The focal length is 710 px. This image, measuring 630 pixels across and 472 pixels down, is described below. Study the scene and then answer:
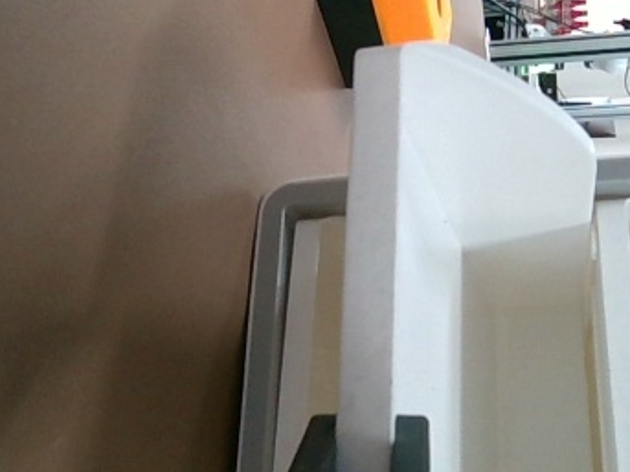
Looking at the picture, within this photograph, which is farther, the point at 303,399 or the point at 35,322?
the point at 303,399

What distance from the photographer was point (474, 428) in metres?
0.266

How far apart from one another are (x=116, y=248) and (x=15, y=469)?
2.65 inches

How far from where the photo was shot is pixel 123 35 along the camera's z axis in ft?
0.750

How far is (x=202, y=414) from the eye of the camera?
26.9 centimetres

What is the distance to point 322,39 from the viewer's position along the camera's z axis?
413 mm

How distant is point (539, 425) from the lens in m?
0.285

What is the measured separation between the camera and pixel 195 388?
0.265 meters

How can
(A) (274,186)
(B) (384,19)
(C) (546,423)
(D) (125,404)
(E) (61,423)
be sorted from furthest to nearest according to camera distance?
1. (B) (384,19)
2. (A) (274,186)
3. (C) (546,423)
4. (D) (125,404)
5. (E) (61,423)

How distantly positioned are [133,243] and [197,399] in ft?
0.224

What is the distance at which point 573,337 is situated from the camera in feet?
0.977

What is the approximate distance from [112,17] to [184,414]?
0.440 feet

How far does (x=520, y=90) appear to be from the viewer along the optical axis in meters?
0.212

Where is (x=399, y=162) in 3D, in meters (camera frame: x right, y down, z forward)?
(0.021, -0.018, 0.177)

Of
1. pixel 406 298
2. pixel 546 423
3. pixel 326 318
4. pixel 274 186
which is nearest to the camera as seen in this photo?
pixel 406 298

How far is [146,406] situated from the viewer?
23.5 centimetres

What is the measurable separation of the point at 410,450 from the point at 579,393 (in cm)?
17.1

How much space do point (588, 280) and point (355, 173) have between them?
156 millimetres

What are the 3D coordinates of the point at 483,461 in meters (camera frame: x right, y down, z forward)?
(0.065, 0.087, 0.269)

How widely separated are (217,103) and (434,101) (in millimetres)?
109

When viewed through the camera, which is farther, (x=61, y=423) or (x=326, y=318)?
(x=326, y=318)

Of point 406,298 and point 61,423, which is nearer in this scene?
point 406,298

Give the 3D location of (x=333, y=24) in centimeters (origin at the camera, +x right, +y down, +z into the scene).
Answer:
(1.1, -12.3, 41.4)
